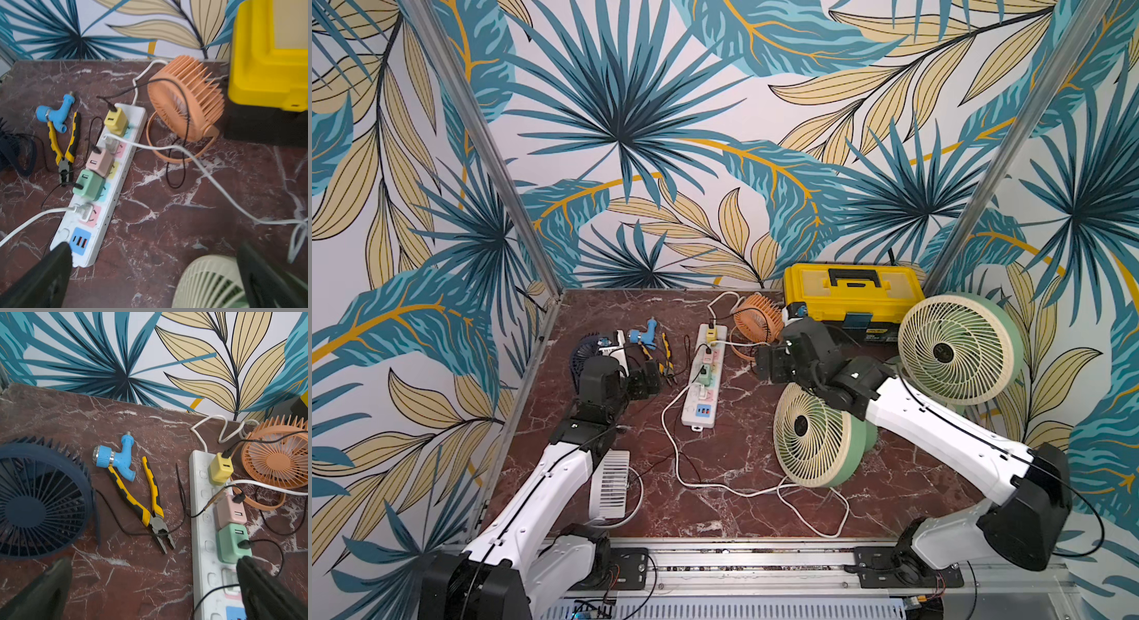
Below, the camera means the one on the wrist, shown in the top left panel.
In the camera picture, the jaws need to travel toward the orange fan near (184, 99) by going up.
The gripper's remaining advance to be level with the orange fan near (184, 99) is 18.5 centimeters.
Straight-line range from the fingertips to the power strip near (117, 187): 24.5 centimeters.
The white plug near (83, 211) sits 23.7 centimeters from the gripper's fingertips.
Lining my fingers up with the orange fan near (184, 99) takes a sideways move of 4.0 centimeters to the right.
